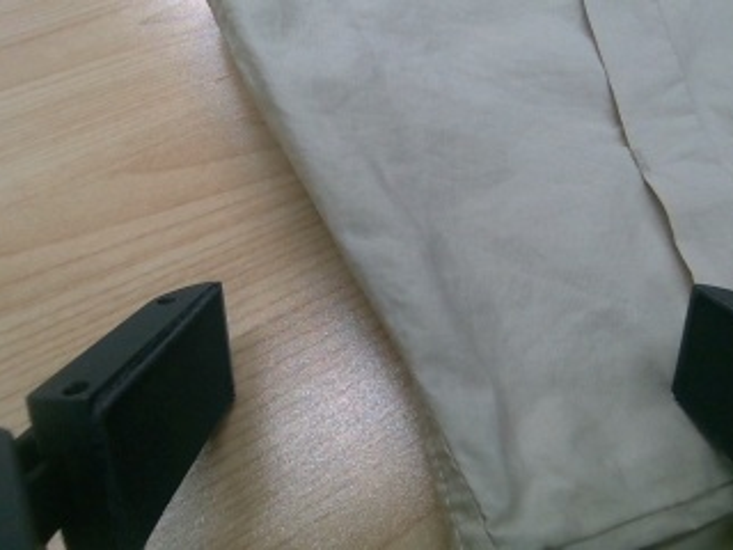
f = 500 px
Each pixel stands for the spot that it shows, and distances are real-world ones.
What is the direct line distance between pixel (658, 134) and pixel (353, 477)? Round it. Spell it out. ten centimetres
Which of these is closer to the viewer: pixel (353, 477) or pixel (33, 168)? pixel (353, 477)
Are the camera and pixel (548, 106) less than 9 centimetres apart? no
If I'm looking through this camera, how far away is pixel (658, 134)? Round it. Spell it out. eleven centimetres
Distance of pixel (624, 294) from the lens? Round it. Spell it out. nine centimetres
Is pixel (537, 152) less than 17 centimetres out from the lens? yes
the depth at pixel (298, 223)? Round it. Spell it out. twelve centimetres
